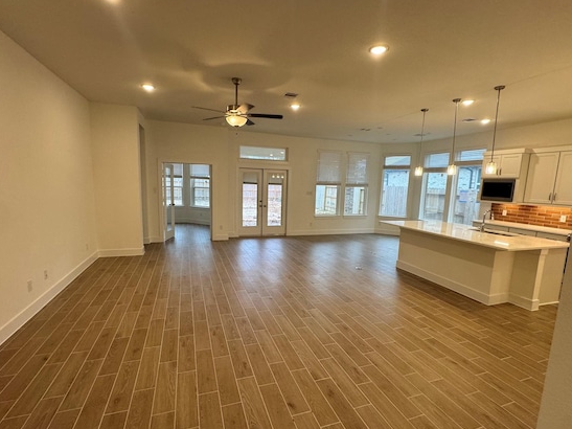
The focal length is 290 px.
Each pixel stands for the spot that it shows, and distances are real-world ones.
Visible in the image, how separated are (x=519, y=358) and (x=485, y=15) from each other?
9.98 feet

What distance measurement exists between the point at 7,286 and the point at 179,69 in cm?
300

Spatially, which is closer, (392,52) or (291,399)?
(291,399)

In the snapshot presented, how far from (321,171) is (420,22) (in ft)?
22.2

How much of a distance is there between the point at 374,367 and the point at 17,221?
385 cm

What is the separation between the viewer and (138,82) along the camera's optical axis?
14.0ft

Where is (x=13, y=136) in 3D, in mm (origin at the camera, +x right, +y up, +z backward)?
(-2788, 792, -3033)

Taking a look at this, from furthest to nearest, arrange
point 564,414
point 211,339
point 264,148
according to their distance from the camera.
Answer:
point 264,148 → point 211,339 → point 564,414

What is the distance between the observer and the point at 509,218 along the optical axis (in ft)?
21.5

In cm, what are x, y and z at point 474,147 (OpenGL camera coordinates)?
(459, 164, -722)

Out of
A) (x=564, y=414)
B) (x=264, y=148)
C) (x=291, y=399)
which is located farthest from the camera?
(x=264, y=148)

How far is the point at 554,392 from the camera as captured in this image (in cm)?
94

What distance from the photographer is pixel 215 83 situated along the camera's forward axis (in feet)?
13.7

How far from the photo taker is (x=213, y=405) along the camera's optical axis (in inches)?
81.0

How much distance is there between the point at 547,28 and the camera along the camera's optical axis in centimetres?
255

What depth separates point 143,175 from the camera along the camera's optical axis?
680 cm

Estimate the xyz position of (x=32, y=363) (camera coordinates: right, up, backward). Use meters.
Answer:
(-2.15, -1.27, -2.46)

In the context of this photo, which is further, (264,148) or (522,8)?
(264,148)

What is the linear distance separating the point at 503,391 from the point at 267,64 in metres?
3.91

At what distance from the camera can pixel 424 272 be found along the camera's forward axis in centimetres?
503

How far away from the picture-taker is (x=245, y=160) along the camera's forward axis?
327 inches

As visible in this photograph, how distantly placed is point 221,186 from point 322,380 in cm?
613
